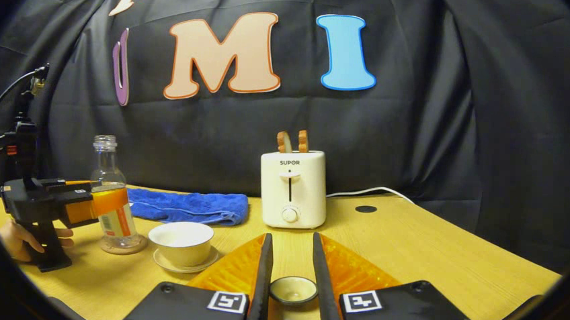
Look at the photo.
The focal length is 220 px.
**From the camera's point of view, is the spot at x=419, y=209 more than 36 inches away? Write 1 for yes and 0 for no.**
0

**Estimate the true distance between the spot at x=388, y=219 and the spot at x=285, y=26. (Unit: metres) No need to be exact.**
0.67

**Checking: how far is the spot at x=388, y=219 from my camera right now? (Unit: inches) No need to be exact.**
16

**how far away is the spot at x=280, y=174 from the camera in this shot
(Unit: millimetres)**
387

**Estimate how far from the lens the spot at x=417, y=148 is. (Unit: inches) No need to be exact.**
22

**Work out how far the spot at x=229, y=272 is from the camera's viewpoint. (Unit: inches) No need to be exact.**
4

